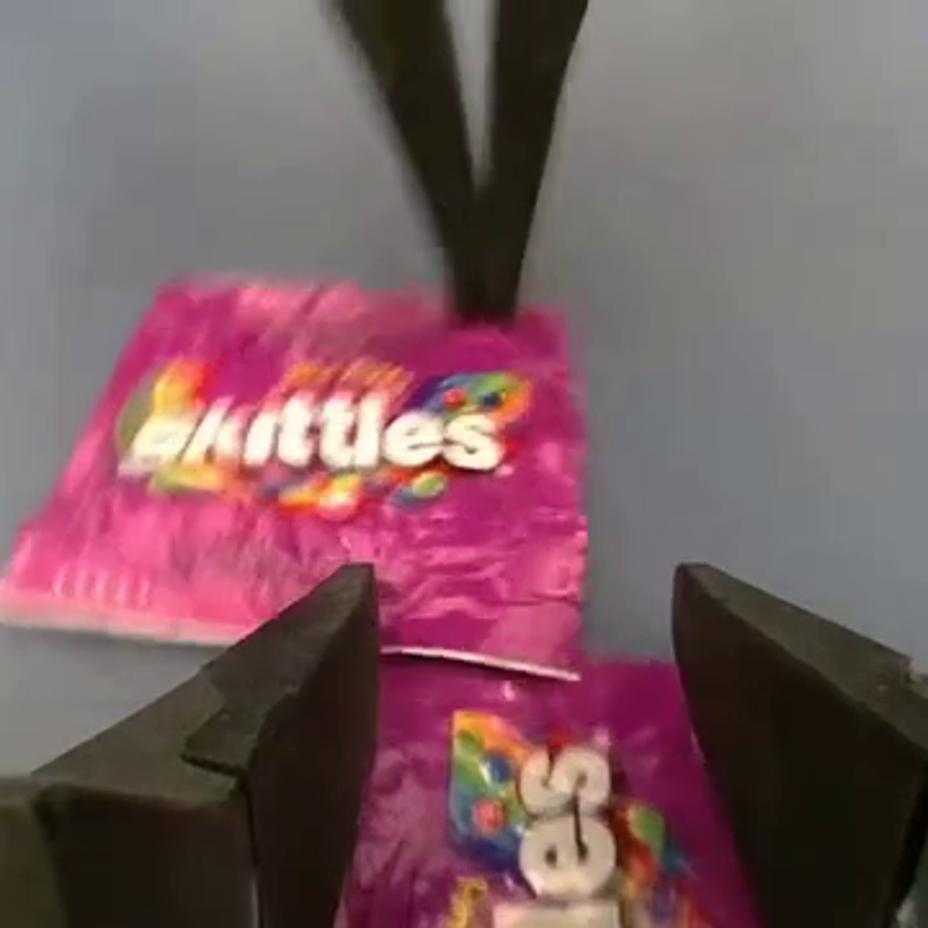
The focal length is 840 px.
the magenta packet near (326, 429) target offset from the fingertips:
Left 2.9 cm, up 1.7 cm and forward 2.8 cm
